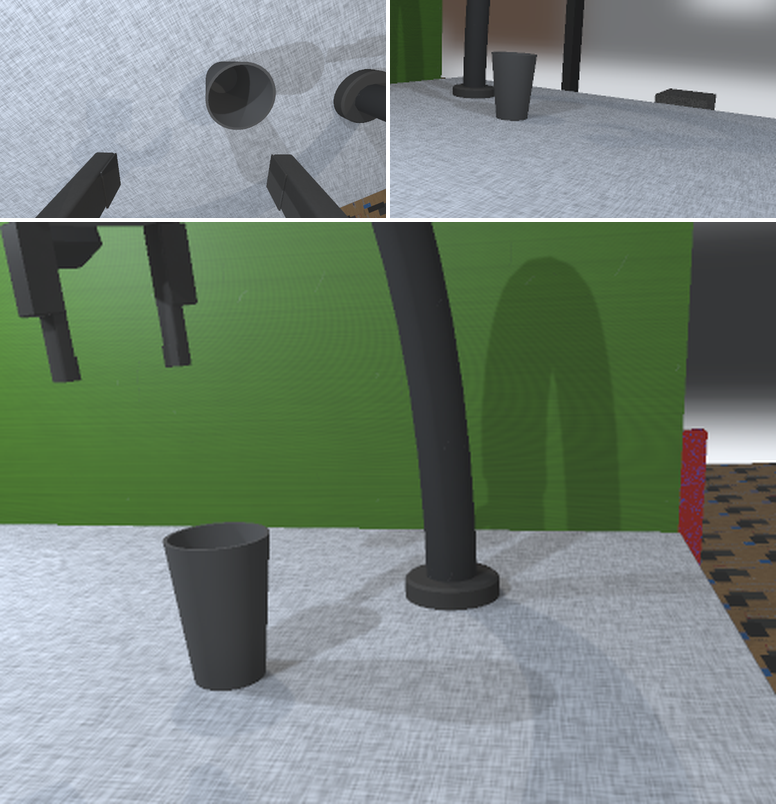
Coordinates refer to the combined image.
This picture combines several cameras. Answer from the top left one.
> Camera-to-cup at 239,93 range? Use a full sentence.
The z-distance from the camera to the cup at 239,93 is 28.3 cm.
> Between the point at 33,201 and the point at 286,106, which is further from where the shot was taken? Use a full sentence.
Between the point at 286,106 and the point at 33,201, the one lying at greater depth is the point at 33,201.
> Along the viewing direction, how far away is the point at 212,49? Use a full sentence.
The camera sees the point at 212,49 at a depth of 29.2 cm.
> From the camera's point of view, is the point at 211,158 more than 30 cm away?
yes
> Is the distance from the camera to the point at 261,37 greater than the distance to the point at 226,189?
no
